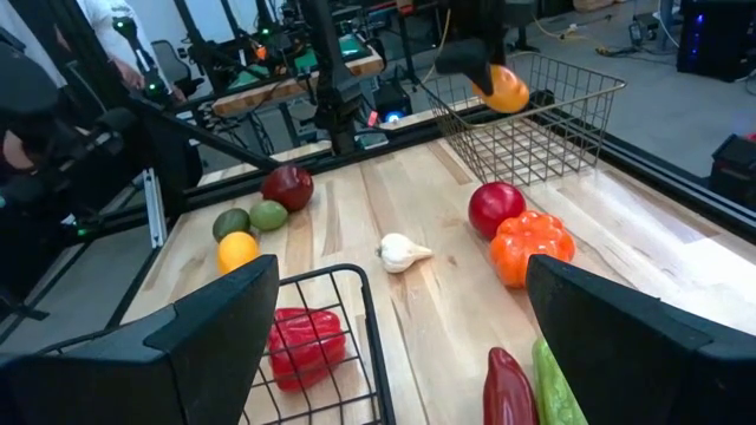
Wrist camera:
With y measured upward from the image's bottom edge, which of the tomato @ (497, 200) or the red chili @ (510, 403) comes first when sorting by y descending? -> the tomato
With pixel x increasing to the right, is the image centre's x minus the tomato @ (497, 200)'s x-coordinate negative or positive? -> negative
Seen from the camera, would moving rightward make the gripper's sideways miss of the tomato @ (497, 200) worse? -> no
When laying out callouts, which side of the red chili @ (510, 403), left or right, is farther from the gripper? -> right
